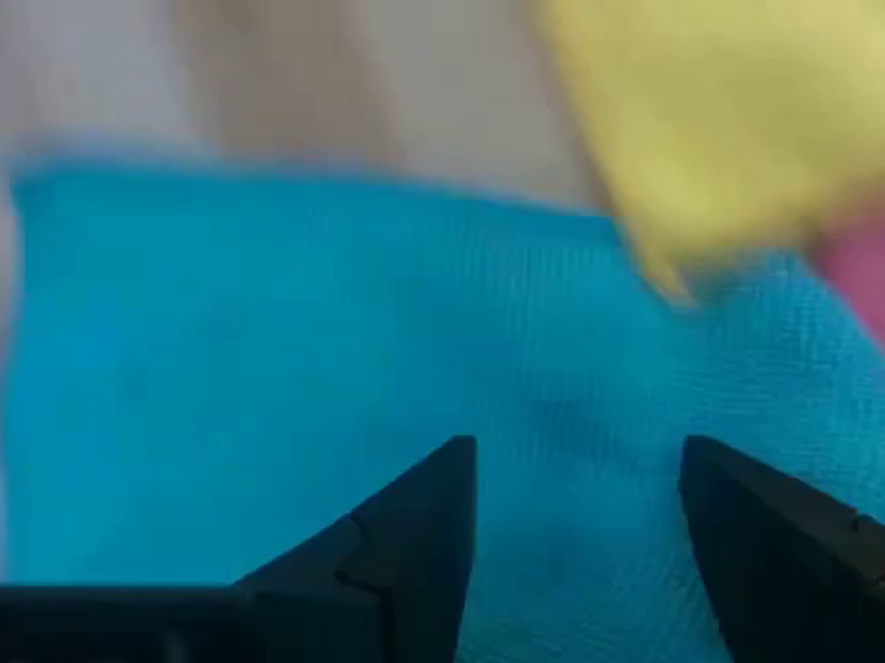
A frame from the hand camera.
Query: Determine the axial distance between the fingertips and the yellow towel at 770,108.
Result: About 3.6 centimeters.
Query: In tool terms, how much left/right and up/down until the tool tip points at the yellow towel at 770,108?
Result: Right by 3.9 centimeters / up by 5.7 centimeters.
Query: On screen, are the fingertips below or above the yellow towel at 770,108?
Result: Below.
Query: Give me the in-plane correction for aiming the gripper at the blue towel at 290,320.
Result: Left by 5.7 centimeters / up by 1.7 centimeters.
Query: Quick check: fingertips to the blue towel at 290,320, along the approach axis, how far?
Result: About 2.5 centimeters.
